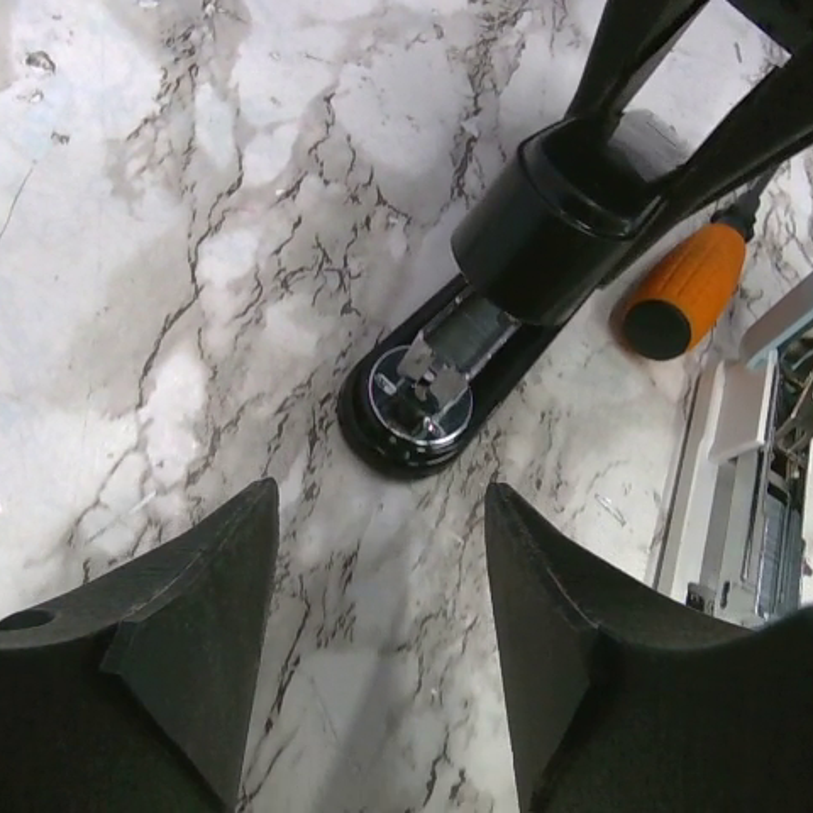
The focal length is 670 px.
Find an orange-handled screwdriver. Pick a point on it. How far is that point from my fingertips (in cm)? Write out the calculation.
Where the fingertips would meet: at (380, 499), depth ≈ 14.9 cm
Orange-handled screwdriver: at (681, 297), depth ≈ 20.3 cm
Forward = object depth − fingertip depth = 20.3 − 14.9 = 5.4 cm
Right of the fingertips ≈ 9.0 cm
Down from the fingertips ≈ -5.5 cm
Straight-line distance = √(forward² + right² + down²) = √(5.4² + 9.0² + (-5.5)²) = 11.8 cm
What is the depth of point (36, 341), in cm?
15.4
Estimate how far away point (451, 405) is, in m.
0.164
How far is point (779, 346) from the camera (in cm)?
20.7
